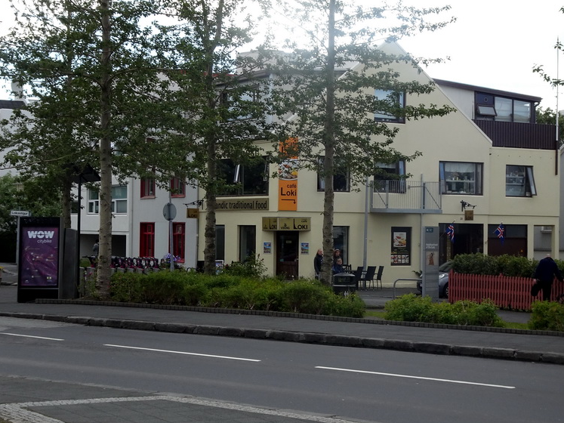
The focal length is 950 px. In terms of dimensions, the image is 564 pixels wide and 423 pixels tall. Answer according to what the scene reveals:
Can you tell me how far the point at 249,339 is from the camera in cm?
1882

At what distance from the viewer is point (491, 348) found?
1631 cm

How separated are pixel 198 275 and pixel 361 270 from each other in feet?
49.0

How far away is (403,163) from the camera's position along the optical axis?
4218 cm

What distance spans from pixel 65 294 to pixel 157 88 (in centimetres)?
680

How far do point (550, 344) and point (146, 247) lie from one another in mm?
35300

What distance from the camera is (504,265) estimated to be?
31250mm

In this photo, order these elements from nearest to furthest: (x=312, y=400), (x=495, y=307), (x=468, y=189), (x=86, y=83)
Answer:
(x=312, y=400)
(x=495, y=307)
(x=86, y=83)
(x=468, y=189)

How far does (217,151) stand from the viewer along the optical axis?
31.3 m

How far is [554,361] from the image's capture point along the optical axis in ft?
51.1

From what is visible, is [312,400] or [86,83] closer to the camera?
[312,400]

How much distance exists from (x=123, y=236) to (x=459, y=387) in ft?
146

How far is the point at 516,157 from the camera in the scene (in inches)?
1818

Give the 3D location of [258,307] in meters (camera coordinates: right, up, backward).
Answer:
(-0.57, -2.35, -23.24)

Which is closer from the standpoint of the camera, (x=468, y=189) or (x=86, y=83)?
(x=86, y=83)

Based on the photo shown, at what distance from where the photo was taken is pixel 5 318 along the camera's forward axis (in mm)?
23147

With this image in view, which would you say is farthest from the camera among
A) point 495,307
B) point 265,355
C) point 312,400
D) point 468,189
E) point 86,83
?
point 468,189

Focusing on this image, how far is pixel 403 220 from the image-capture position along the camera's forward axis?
141 ft

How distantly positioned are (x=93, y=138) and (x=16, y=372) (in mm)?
14365

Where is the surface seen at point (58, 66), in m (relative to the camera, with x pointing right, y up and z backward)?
(-5.93, 3.86, -25.22)

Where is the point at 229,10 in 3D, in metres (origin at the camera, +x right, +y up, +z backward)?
(-1.65, 6.36, -29.85)

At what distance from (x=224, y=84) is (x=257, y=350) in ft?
49.2

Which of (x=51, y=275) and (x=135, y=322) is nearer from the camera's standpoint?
(x=135, y=322)
